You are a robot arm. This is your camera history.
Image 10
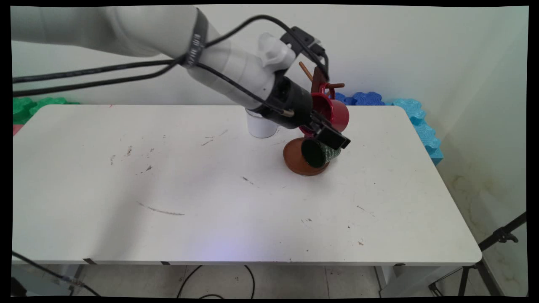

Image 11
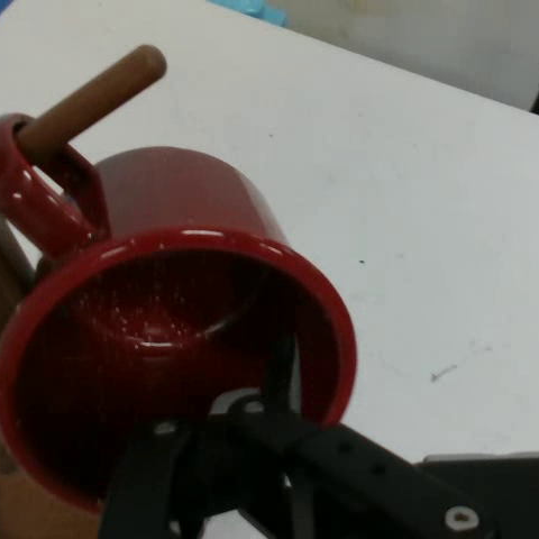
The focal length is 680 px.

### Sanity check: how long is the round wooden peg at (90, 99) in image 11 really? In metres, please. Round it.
0.05 m

